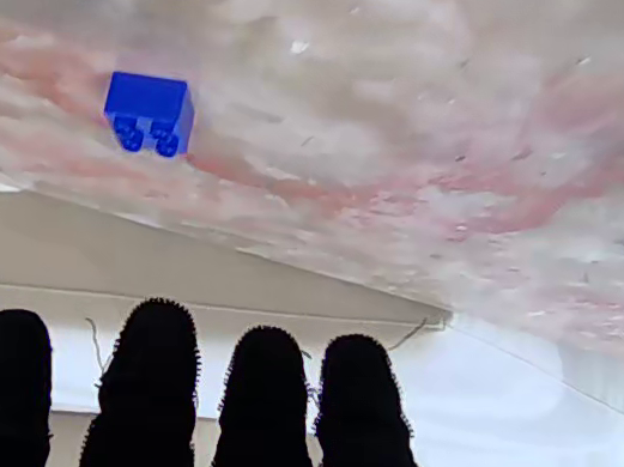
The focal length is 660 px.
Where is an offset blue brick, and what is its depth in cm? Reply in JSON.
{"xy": [149, 107], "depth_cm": 27.0}
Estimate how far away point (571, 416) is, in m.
0.590
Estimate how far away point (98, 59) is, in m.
0.264
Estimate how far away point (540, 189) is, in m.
0.306
